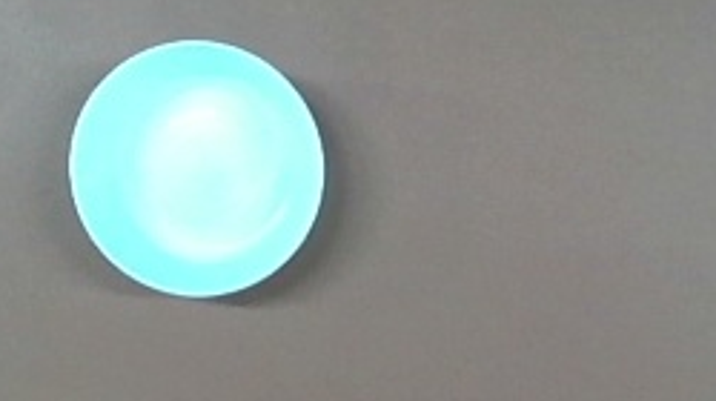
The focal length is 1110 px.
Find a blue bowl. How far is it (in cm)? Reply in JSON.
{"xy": [199, 170], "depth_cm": 56.0}
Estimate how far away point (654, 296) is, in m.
0.576
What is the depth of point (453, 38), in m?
0.560
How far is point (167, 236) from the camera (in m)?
0.563
